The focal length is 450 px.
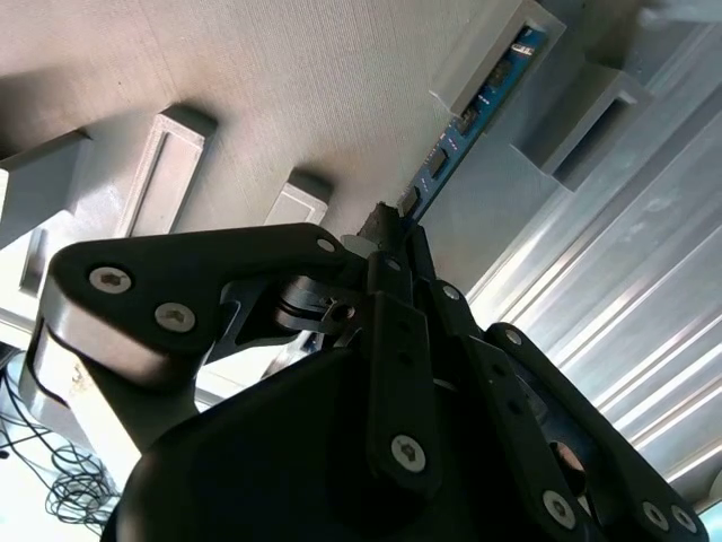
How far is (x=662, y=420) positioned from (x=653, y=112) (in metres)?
0.172

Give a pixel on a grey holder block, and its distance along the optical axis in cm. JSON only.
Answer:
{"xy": [498, 55], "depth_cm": 12.5}

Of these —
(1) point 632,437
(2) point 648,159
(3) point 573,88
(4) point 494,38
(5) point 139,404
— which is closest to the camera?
(5) point 139,404

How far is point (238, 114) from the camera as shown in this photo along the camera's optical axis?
15.6 centimetres

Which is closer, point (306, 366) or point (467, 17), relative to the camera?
point (306, 366)

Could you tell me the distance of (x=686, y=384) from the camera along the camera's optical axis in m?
0.227

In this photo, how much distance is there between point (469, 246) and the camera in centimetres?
18.3

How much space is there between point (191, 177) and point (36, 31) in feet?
0.213

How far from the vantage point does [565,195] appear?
6.93 inches

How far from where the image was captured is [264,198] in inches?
6.77

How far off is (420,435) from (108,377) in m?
0.052

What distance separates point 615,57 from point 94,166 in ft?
0.621

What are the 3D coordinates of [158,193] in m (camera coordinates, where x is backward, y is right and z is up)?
(-0.162, -0.073, 0.027)

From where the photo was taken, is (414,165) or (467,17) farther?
(414,165)

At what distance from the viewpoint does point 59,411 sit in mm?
82

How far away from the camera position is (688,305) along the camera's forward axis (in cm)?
20.3

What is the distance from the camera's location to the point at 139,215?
167 mm

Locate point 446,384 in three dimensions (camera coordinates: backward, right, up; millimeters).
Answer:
(-97, 19, -25)
